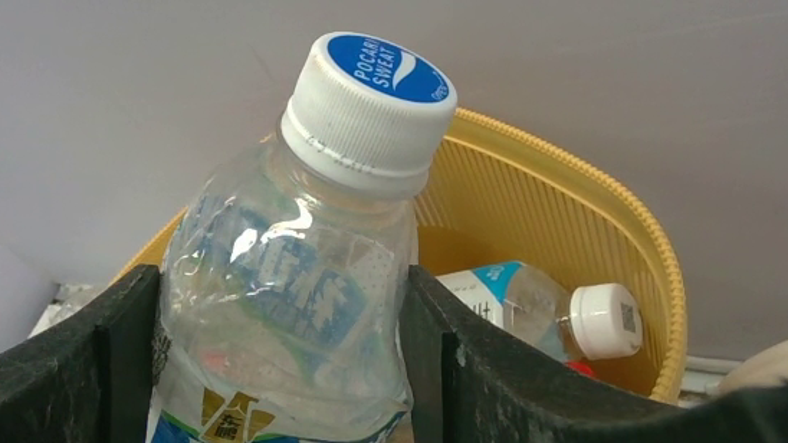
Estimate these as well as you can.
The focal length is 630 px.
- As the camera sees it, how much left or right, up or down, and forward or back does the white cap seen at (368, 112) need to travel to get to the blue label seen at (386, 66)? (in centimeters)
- 0.5 cm right, then 1.1 cm up, then 0.9 cm forward
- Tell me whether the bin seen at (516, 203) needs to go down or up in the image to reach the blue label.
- up
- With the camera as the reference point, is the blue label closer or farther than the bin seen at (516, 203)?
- closer
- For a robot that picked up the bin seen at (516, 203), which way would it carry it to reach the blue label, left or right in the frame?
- left
